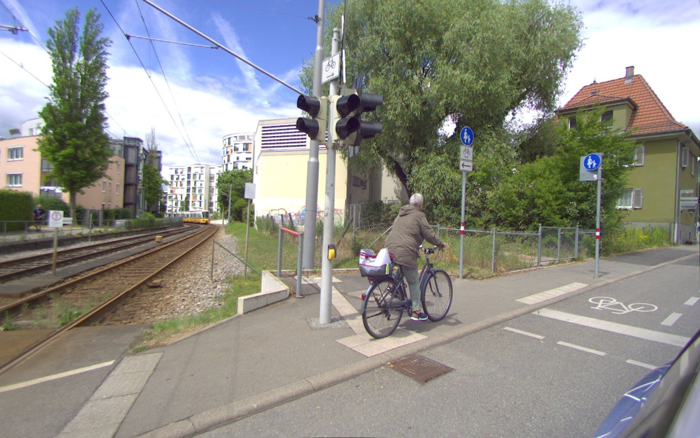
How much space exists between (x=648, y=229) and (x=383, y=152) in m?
15.3

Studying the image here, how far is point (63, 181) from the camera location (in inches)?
1287

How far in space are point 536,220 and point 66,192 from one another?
40.4 metres

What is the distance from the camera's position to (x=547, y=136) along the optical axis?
915 inches

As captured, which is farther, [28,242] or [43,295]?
[28,242]

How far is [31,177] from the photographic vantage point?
37.0m

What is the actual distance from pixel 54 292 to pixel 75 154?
30.7 meters

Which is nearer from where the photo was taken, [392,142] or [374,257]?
[374,257]

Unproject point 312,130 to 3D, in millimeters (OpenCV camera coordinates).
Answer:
(-421, -1048, 4706)

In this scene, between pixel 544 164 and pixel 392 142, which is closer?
pixel 544 164

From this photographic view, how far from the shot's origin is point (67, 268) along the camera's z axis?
1059 centimetres

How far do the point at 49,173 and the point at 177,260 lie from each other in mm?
27140

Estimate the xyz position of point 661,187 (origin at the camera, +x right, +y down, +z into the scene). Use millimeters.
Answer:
(20284, -1667, 23210)

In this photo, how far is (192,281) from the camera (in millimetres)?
9433

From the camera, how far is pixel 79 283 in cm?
882

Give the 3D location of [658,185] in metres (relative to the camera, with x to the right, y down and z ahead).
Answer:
(20.20, -1.79, 23.32)

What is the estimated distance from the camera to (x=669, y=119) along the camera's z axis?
23.3 metres

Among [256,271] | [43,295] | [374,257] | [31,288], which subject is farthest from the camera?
[256,271]

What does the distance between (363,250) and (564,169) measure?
1406 centimetres

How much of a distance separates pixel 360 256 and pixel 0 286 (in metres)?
8.41

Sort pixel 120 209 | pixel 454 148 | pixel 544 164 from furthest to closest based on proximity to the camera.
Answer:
1. pixel 120 209
2. pixel 454 148
3. pixel 544 164

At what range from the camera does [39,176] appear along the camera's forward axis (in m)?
36.5

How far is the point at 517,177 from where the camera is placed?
56.2ft
